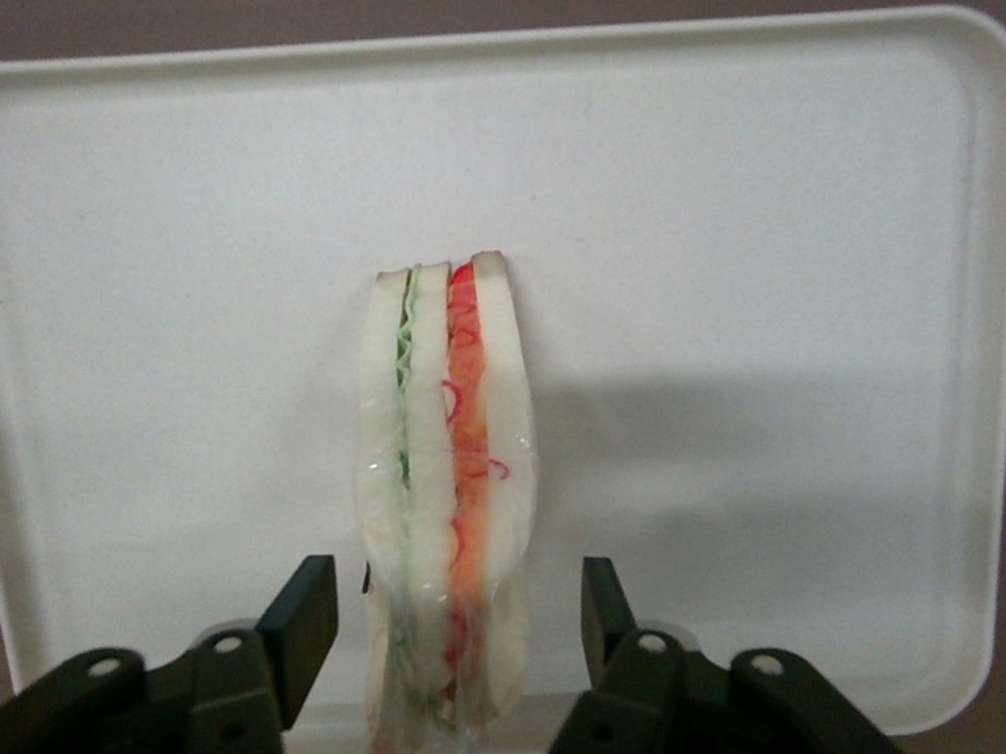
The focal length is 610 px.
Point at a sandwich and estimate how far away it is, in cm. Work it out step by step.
Location: (448, 487)
Endpoints: (357, 502), (536, 502)
Size in pixels = 536 - 357 = 179 px
True size ~ 4.6 cm
Depth = focal length * true size / size in pixels = 610 * 4.6 / 179 = 15.7 cm
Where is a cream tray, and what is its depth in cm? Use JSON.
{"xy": [755, 313], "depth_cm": 22.3}
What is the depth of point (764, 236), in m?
0.219
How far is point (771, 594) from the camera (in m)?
0.239
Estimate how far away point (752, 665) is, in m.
0.104
